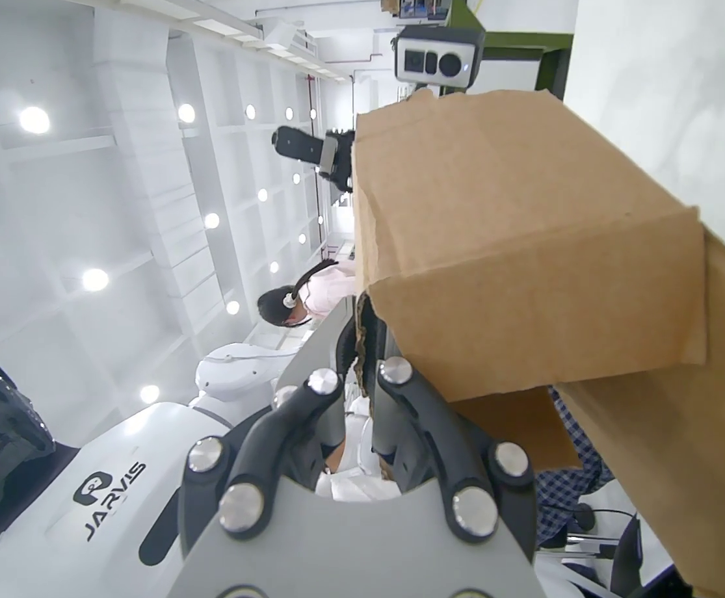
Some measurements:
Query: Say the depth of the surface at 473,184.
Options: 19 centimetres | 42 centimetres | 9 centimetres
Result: 9 centimetres
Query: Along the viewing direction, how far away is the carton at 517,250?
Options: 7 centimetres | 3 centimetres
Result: 7 centimetres
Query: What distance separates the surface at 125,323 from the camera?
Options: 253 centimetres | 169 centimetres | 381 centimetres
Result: 381 centimetres
